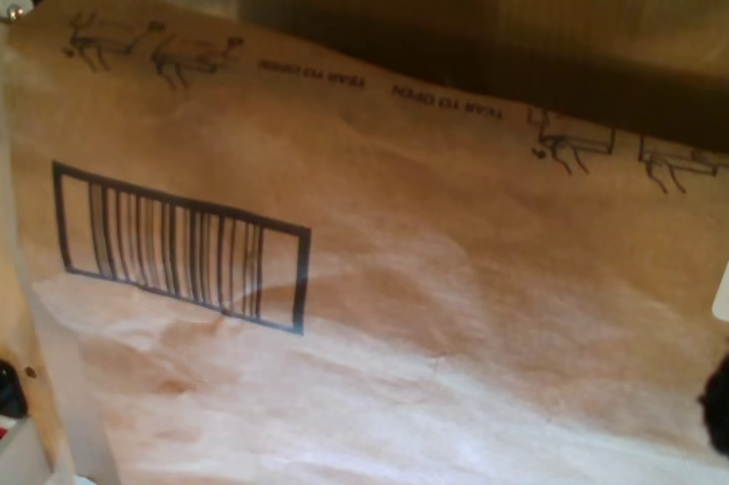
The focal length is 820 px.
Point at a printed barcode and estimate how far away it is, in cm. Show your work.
Position in the image: (180, 245)
Endpoints: (56, 216), (307, 282)
Span in pixels = √((307 − 56)² + (282 − 216)²) = 260 px
Actual span ≈ 7.4 cm
Depth = focal length × actual span / span in pixels = 820 × 7.4 / 260 = 23.3 cm
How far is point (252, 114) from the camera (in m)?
0.197
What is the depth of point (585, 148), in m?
0.184
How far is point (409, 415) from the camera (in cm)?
24.3
